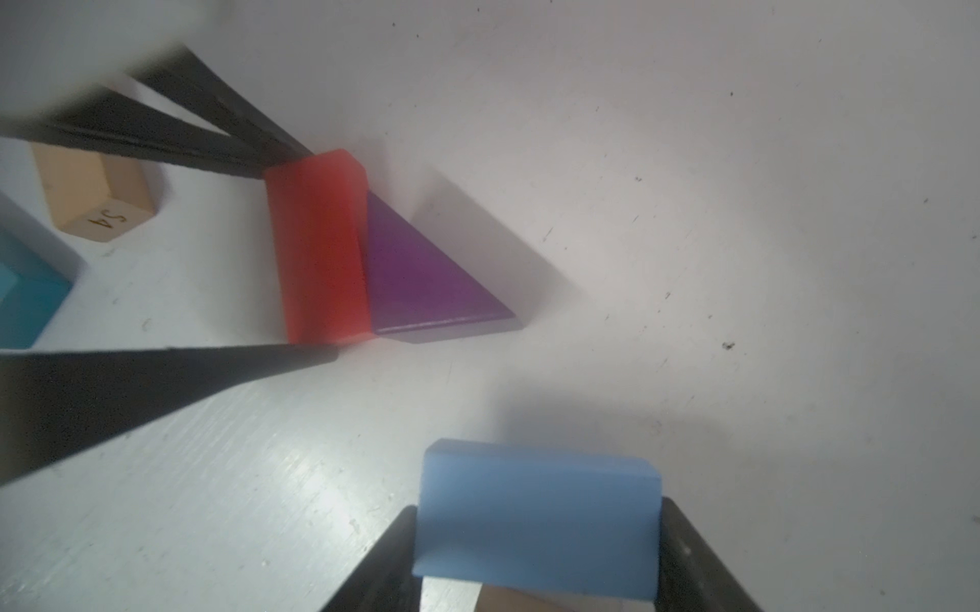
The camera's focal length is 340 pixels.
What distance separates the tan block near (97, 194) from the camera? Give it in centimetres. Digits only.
12
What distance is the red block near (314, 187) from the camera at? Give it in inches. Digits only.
4
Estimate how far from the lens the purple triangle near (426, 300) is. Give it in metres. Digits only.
0.10
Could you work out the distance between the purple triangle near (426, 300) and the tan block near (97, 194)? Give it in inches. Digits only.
5
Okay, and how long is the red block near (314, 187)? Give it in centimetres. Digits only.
6
